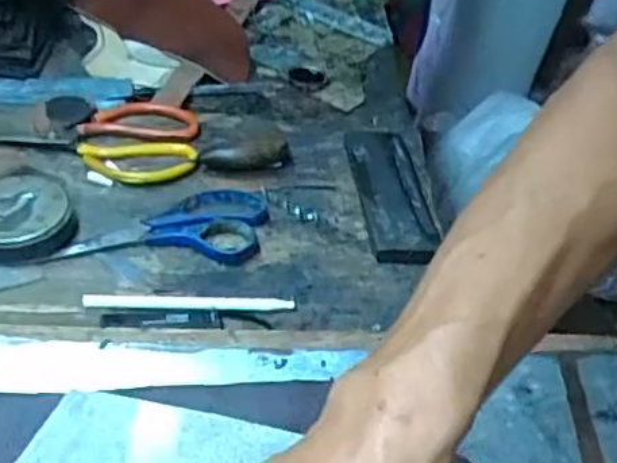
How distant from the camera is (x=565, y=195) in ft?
1.097

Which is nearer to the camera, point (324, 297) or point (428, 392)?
point (428, 392)

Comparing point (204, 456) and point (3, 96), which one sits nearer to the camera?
point (204, 456)

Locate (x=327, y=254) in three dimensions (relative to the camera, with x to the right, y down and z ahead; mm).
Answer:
(14, 17, 581)

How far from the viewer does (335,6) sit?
88.7 centimetres

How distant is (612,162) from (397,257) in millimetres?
248

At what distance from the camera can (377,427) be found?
0.286m

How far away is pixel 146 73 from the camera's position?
75.4 centimetres

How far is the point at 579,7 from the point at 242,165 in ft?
5.091

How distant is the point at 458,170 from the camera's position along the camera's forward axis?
3.649 feet

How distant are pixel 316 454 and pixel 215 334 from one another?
8.10 inches

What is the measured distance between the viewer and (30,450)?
0.417 meters

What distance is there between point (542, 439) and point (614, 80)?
207 mm

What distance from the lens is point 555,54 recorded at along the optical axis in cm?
187.3

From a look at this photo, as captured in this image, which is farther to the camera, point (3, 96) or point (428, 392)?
point (3, 96)

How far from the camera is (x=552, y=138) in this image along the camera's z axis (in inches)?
13.92

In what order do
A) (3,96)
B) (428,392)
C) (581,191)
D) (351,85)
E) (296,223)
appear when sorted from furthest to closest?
(351,85), (3,96), (296,223), (581,191), (428,392)

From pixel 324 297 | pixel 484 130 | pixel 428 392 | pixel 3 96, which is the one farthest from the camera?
pixel 484 130

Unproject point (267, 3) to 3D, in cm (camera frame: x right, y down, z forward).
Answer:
(-4.6, -26.0, 87.1)

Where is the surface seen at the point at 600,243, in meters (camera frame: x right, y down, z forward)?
(0.128, 0.005, 0.338)

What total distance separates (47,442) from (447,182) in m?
0.796

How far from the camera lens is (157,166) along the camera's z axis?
0.628m

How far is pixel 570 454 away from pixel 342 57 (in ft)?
1.667
